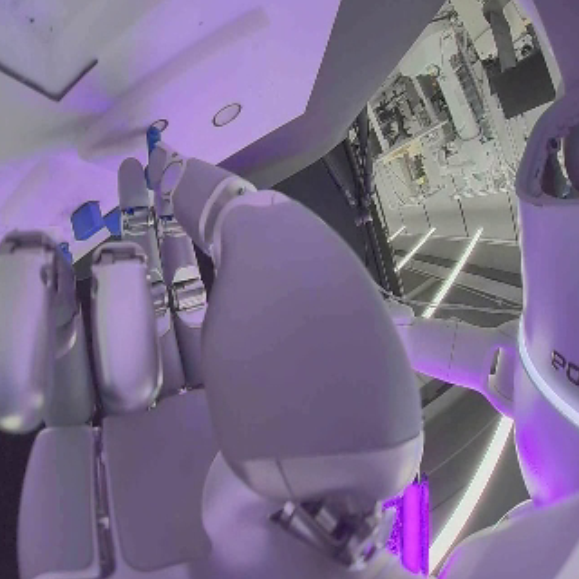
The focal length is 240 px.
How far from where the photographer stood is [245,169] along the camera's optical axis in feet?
1.063

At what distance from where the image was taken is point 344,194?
728mm

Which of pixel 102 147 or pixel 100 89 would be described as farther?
pixel 102 147

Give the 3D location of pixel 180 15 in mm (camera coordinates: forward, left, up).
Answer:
(57, 35, 79)

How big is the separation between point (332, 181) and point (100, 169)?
69.2cm

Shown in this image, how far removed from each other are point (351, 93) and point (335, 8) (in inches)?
7.40

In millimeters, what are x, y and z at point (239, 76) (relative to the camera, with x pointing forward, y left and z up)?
(118, 25, 99)

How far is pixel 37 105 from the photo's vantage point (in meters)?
0.045

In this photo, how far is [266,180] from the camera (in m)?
0.497

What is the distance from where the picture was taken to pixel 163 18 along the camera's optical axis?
2.15 inches

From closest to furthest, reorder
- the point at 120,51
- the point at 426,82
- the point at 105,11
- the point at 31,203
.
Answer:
the point at 105,11 < the point at 120,51 < the point at 31,203 < the point at 426,82

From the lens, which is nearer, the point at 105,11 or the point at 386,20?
the point at 105,11

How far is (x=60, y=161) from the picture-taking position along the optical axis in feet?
0.255

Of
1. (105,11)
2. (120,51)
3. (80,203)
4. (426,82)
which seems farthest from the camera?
(426,82)

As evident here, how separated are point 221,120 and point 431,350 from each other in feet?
1.551

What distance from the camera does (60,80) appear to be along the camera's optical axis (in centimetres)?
3.5

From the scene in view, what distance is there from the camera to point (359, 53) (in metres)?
0.175

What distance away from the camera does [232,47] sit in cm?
9.2

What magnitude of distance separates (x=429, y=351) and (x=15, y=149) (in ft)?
1.858

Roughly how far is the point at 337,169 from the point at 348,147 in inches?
3.28

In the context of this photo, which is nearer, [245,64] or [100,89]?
[100,89]

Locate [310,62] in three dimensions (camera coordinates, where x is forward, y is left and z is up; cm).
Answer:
(14.9, -2.3, 13.1)

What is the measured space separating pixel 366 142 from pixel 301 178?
205mm
